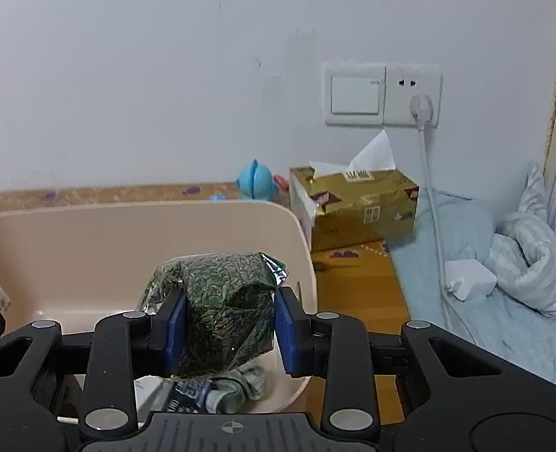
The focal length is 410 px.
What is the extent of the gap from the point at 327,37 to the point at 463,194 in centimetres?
33.4

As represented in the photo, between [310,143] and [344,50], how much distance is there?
14.5 centimetres

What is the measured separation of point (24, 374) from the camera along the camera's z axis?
0.063 metres

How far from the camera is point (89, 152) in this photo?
601 millimetres

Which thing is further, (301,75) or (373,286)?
(301,75)

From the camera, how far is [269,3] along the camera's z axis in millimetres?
491

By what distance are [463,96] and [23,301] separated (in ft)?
2.065

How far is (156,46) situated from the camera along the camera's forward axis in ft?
1.700

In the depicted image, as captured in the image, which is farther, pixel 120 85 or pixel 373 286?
pixel 120 85

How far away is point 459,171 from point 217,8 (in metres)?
0.438

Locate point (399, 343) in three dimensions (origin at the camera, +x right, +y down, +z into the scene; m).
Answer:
(0.029, 0.028, 0.094)

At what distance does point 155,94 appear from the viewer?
55.5cm

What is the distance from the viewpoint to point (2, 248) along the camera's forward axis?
33.1cm

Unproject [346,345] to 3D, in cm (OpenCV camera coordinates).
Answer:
(1.5, 2.6, 8.6)

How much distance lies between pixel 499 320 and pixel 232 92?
18.16 inches

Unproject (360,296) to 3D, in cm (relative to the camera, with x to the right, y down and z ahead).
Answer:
(8.3, 7.0, 40.5)

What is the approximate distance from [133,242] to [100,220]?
0.112 ft

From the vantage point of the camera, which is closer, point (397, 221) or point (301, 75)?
point (397, 221)

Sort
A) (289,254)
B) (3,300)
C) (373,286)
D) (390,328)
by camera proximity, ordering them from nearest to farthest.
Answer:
1. (3,300)
2. (289,254)
3. (390,328)
4. (373,286)

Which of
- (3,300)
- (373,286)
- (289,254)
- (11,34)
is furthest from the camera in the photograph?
(11,34)

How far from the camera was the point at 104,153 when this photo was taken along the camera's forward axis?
0.604 m

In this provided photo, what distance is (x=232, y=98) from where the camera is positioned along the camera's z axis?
560 mm

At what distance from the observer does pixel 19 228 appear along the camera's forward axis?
33.0cm
